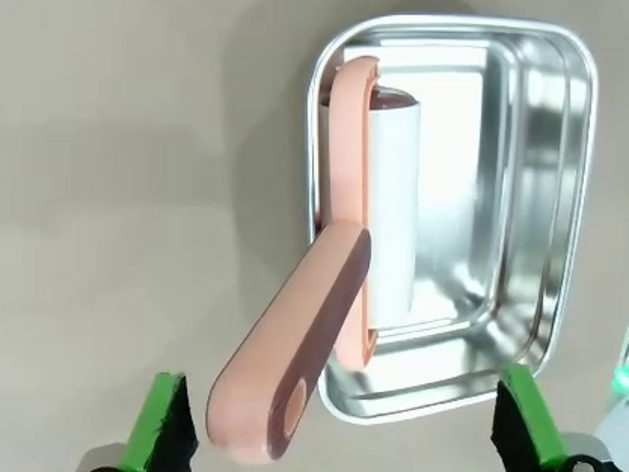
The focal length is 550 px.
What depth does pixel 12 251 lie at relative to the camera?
0.795ft

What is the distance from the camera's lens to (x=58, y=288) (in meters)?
0.255

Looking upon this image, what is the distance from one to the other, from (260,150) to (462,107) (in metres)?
0.103

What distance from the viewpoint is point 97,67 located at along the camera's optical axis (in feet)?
0.722

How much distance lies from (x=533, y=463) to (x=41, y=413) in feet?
0.910

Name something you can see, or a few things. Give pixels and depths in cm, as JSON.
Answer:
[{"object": "pan", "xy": [540, 193], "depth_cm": 26.1}, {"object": "roller", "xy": [392, 208], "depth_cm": 22.1}, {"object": "bare tabletop", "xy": [50, 133], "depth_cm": 22.6}]

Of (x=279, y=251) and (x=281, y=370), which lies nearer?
(x=281, y=370)

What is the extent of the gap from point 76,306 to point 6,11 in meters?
0.148

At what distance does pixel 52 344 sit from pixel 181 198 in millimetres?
109

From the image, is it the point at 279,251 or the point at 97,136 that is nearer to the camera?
the point at 97,136

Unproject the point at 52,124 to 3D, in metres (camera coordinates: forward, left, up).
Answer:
(0.225, 0.119, 0.050)

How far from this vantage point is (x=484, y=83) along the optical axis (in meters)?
0.259

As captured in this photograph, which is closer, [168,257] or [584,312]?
[168,257]

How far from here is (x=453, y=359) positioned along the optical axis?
0.289 m

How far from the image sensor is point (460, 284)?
11.97 inches

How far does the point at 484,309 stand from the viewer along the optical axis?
30.6cm

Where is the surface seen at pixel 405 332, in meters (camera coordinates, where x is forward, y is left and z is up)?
(0.303, -0.051, -0.055)

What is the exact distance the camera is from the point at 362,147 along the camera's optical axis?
19.8cm
